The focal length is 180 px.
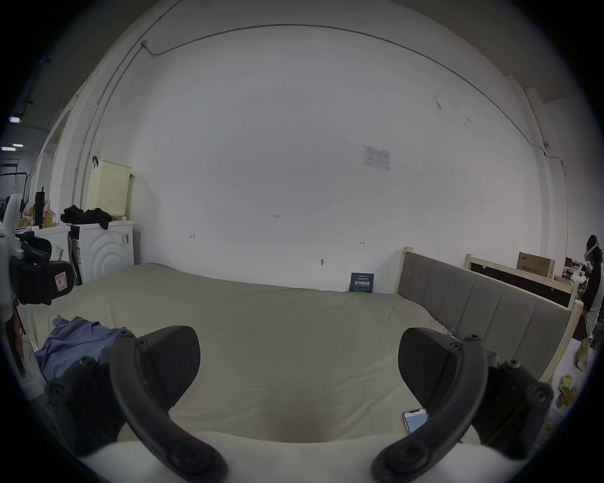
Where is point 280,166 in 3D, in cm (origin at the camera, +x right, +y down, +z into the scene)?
(-14.6, -51.6, 114.6)

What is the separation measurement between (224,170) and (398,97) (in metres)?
1.594

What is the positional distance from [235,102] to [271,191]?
0.844 meters

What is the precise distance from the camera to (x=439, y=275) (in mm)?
736

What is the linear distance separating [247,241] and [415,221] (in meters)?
1.257

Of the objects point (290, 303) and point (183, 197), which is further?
point (183, 197)

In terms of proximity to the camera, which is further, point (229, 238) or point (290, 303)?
point (229, 238)

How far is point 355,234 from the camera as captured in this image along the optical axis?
3.928ft

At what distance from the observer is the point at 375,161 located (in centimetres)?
114.7

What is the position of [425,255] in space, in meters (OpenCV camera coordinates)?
(0.991, 0.106, 1.219)

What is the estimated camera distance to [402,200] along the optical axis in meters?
1.176

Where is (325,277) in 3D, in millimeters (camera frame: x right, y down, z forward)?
(162, 248, 1223)

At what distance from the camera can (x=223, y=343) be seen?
510mm

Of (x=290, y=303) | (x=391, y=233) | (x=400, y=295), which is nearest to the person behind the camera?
(x=290, y=303)

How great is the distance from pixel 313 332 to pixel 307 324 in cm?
6.2

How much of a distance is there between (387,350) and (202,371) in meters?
0.617

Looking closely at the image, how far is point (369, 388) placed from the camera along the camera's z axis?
0.369 m

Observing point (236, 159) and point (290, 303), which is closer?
point (290, 303)

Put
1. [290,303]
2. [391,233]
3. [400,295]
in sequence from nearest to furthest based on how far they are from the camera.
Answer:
1. [290,303]
2. [400,295]
3. [391,233]

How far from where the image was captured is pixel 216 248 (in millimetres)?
1194

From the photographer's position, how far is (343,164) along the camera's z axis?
1149 millimetres

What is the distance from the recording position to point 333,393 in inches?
14.13

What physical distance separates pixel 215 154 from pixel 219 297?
100.1 centimetres
